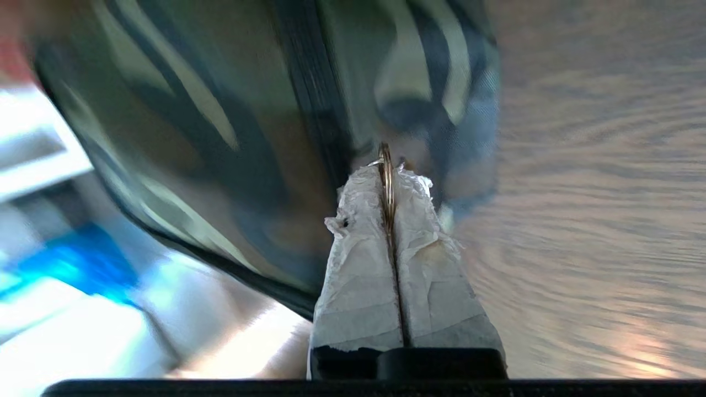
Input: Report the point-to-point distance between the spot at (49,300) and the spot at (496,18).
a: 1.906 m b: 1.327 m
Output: a
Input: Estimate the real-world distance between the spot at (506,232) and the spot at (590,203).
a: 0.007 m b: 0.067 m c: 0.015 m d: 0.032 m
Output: b
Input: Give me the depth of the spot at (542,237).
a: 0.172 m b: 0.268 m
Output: b
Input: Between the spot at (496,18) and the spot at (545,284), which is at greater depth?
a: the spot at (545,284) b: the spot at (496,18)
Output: a
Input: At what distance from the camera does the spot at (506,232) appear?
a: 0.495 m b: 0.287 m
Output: b
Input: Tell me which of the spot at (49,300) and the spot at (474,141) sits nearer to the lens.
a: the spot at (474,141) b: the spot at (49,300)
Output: a
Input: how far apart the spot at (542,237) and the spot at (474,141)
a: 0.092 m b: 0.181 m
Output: a
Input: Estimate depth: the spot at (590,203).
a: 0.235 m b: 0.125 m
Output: a
